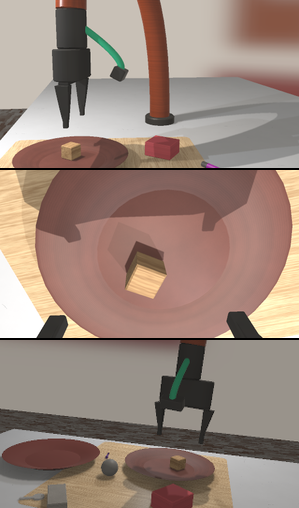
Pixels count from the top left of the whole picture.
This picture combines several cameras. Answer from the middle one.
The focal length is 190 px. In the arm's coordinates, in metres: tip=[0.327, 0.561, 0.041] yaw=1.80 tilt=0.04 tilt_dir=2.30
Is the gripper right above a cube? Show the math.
Cube: at (145, 275)
Going straight down, the gripper lands at: (145, 274)
Offset right in the picture ≈ 0.000 m
Offset up in the picture ≈ -0.002 m
Picture right, in the arm's axes = (cos(yaw), sin(yaw)) = (cos(1.80), sin(1.80)) = (-0.227, 0.974)
Picture up, in the arm's axes = (-sin(yaw), cos(yaw)) = (-0.974, -0.227)
Move = offset right * picture right + offset up * picture up = 0.000 * (-0.227, 0.974) + (-0.002) * (-0.974, -0.227) = (0.002, 0.000) m
Target = tip + move = (0.327, 0.561) + (0.002, 0.000) = (0.329, 0.561) m
Distance to move = sqrt(0.002^2 + 0.000^2) = 0.002 m
Lined up (within 0.02 m)? 0.002 < 0.02, so yes
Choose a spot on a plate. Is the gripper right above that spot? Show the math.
Plate: at (174, 224)
Going straight down, the gripper lands at: (145, 274)
Offset right in the picture ≈ 0.029 m
Offset up in the picture ≈ 0.034 m
Picture right, in the arm's axes = (cos(yaw), sin(yaw)) = (cos(1.80), sin(1.80)) = (-0.227, 0.974)
Picture up, in the arm's axes = (-sin(yaw), cos(yaw)) = (-0.974, -0.227)
Move = offset right * picture right + offset up * picture up = 0.029 * (-0.227, 0.974) + 0.034 * (-0.974, -0.227) = (-0.040, 0.021) m
Target = tip + move = (0.327, 0.561) + (-0.040, 0.021) = (0.287, 0.582) m
Distance to move = sqrt((-0.040)^2 + 0.021^2) = 0.045 m
Lined up (within 0.02 m)? 0.045 >= 0.02, so no
